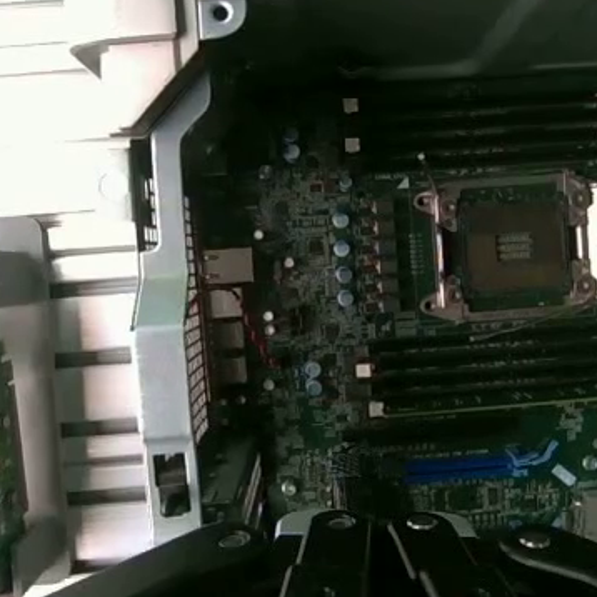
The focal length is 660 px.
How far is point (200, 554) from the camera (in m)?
0.097
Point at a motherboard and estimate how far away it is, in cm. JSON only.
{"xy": [489, 309], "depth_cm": 35.4}
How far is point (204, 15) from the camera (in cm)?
20.3
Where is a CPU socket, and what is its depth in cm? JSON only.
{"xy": [507, 234], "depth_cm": 35.3}
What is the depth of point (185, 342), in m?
0.206
